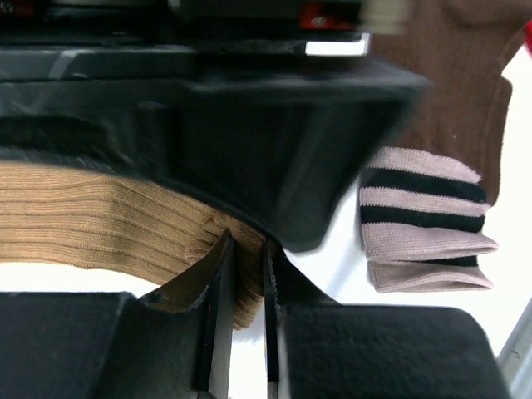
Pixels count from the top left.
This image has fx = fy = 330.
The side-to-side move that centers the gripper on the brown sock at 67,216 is 83 millimetres left.
